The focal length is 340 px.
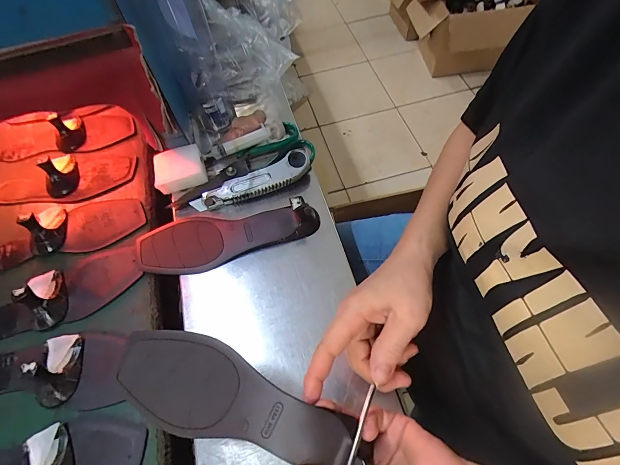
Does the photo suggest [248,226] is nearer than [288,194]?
Yes

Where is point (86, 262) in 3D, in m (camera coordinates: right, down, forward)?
(-0.291, 0.039, 0.438)

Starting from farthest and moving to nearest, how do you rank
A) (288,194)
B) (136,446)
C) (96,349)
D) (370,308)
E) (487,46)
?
(487,46) → (288,194) → (96,349) → (136,446) → (370,308)

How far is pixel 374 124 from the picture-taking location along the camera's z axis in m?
1.710

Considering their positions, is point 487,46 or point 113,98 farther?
point 487,46

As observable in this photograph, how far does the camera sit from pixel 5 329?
0.401 meters

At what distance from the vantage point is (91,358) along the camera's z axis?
1.220 ft

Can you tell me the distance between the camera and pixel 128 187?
19.60 inches

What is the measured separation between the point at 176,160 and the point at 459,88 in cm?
175.8

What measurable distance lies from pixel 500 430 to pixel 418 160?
1391mm

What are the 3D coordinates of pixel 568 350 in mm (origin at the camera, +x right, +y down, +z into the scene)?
(138, 63, 180)

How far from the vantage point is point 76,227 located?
0.466 m

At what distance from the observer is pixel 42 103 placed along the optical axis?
369 mm

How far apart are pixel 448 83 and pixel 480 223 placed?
6.103 feet

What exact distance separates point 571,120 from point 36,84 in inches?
18.45

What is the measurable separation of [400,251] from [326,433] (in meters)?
0.161

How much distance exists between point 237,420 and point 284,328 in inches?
4.65

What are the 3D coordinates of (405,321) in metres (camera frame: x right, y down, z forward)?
(0.077, 0.072, 0.272)

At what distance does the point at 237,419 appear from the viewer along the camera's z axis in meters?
0.255

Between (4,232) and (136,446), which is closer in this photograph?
(136,446)

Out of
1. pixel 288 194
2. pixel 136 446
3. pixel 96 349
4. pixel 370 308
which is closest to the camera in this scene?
pixel 370 308

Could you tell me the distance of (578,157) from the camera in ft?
0.621

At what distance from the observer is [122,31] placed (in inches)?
13.50
